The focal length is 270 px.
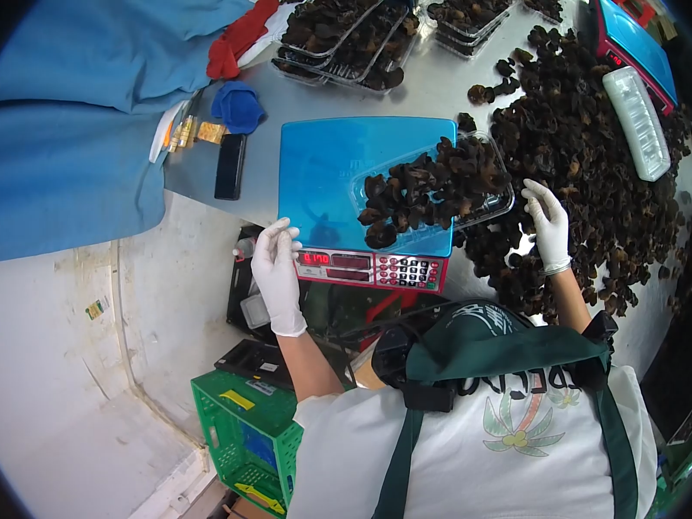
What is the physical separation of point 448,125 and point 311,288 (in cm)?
124.6

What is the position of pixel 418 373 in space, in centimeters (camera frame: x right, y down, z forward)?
(6.3, 9.8, 20.8)

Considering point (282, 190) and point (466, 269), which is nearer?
point (282, 190)

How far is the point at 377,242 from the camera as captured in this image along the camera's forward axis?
0.38m

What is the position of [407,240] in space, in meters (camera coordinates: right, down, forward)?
(0.093, -0.029, 0.392)

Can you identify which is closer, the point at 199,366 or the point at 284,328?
the point at 284,328

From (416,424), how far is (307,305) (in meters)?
1.38

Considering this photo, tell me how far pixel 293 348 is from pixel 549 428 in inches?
12.23

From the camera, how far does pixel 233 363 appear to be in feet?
2.85

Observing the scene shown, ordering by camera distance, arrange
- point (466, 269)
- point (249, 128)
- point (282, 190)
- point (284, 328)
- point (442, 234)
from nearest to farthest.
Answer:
point (284, 328) → point (442, 234) → point (282, 190) → point (466, 269) → point (249, 128)

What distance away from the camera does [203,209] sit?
0.98 metres

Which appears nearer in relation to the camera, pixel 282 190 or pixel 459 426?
pixel 459 426

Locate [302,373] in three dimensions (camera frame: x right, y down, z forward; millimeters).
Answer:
(-60, 156, 340)

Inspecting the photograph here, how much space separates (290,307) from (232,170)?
41.2cm

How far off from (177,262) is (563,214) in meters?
1.19

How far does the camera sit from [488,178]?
32.8 cm

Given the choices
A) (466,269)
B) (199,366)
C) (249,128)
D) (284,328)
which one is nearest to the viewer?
(284,328)

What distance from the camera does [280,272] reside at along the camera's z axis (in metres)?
0.33

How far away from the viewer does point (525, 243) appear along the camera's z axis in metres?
0.44

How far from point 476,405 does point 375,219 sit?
0.909ft

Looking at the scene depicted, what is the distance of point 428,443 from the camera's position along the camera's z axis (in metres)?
0.17

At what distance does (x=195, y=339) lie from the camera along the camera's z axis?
3.851 feet

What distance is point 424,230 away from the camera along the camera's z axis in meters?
0.39
